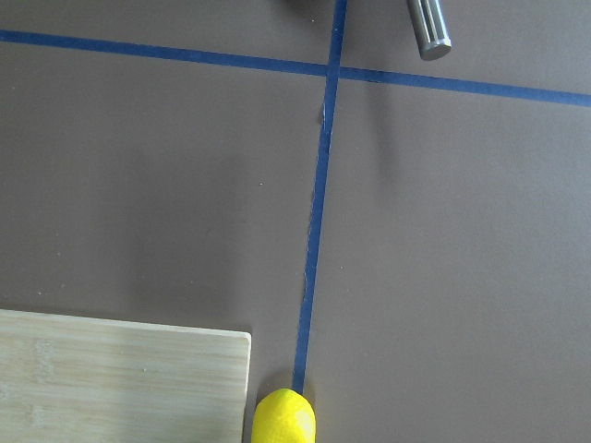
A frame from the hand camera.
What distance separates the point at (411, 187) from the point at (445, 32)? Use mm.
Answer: They're about 144 millimeters apart.
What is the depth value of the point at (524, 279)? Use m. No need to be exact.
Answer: The depth is 0.38 meters.
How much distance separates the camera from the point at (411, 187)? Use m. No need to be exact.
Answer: About 0.38 meters.
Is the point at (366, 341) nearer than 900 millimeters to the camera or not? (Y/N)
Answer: Y
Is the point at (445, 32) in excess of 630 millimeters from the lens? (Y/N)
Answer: N
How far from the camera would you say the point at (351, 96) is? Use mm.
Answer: Close to 374 millimeters.
